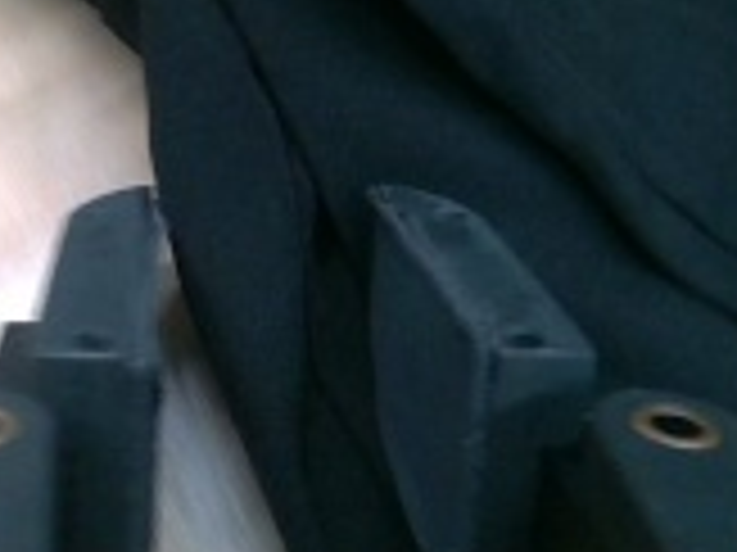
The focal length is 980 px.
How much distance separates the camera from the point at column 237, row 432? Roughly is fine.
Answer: Approximately 10 centimeters
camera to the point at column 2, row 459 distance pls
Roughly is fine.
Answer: Approximately 6 centimeters
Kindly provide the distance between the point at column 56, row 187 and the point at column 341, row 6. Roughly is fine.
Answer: Approximately 4 centimeters
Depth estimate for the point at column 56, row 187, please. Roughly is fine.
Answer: Approximately 12 centimeters
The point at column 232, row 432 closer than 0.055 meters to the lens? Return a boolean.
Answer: False
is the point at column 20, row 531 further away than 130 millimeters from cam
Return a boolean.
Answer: False
